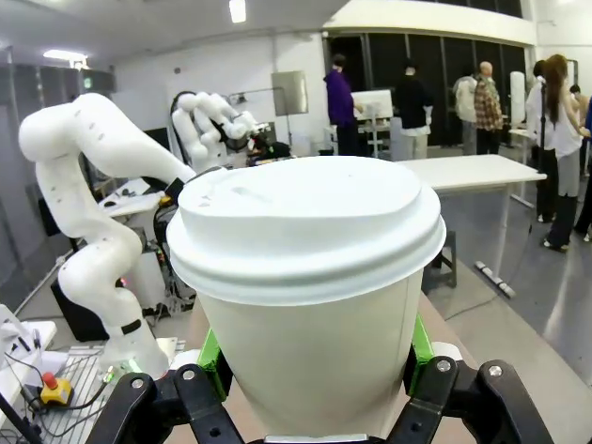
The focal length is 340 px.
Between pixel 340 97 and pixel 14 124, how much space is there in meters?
3.872

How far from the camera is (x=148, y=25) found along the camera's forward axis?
3.742 metres

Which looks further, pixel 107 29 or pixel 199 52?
pixel 199 52

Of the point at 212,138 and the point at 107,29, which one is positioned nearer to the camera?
the point at 212,138

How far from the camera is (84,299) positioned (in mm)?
632

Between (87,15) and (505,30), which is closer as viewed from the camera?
(87,15)

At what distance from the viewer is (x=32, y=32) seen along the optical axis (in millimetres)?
2229

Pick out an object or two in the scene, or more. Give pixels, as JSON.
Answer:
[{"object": "white paper cup", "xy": [305, 281]}]

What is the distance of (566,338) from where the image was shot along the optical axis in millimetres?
1525

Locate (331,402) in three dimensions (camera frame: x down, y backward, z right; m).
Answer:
(0.055, -0.095, 0.011)

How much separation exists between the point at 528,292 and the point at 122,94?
665.0cm

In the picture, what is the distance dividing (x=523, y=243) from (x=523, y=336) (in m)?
1.358

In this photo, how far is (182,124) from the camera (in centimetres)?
199.7

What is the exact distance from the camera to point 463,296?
7.135 feet

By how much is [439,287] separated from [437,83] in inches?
218.57

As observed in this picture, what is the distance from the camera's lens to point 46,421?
0.618m

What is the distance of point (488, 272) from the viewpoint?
7.644 ft

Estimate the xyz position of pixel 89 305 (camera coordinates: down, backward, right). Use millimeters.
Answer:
(186, -663, -467)
